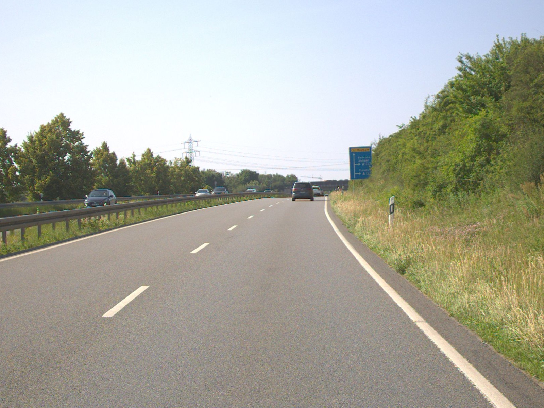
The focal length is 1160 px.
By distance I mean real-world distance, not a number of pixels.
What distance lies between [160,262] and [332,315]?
9030 millimetres

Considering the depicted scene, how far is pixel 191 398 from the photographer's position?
8.38 metres

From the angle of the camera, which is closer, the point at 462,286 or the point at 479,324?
the point at 479,324

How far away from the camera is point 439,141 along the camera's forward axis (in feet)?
187

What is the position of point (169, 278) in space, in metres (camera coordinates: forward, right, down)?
(18.73, -1.64, 1.19)

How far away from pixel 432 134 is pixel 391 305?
4924 centimetres

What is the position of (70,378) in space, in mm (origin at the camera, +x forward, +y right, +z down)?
(9142, -1577, 1361)

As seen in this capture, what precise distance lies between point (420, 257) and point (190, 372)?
407 inches

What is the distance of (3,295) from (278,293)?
12.4 feet

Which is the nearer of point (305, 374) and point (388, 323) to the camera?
point (305, 374)

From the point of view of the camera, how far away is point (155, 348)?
1085 cm

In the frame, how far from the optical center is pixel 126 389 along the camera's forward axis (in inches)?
345

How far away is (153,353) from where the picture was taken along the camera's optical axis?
1053 centimetres

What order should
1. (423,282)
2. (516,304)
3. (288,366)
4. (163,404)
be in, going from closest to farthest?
(163,404) → (288,366) → (516,304) → (423,282)

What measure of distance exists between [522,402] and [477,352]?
2.57 m

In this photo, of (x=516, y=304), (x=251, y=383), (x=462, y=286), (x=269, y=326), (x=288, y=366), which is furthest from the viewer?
(x=462, y=286)

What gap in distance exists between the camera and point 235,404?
8.14m

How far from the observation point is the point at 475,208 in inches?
1380

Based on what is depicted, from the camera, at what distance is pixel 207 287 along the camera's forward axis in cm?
1726

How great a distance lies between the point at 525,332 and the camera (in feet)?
36.0

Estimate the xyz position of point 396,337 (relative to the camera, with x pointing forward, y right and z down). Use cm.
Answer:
(1172, 125, 134)

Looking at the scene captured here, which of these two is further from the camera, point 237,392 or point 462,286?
point 462,286

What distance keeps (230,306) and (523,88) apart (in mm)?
23500
